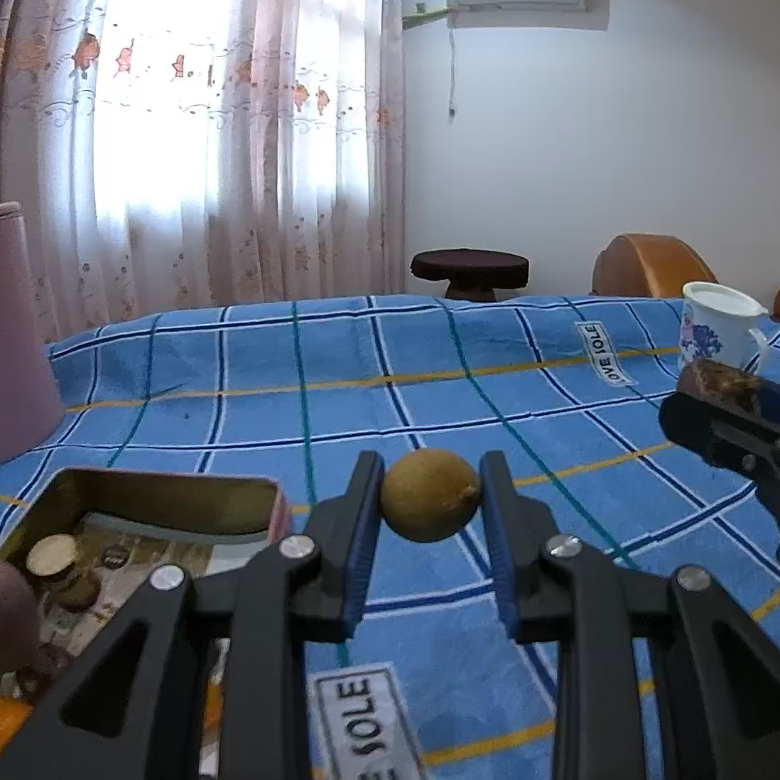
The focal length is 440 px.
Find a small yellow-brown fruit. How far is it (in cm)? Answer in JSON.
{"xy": [430, 504], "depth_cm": 10.1}
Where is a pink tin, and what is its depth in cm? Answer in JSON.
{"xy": [88, 552], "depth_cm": 17.4}
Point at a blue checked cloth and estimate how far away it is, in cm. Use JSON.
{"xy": [374, 382], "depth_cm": 39.6}
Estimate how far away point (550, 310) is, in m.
0.47
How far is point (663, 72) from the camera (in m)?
1.89
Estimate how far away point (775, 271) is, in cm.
208.3
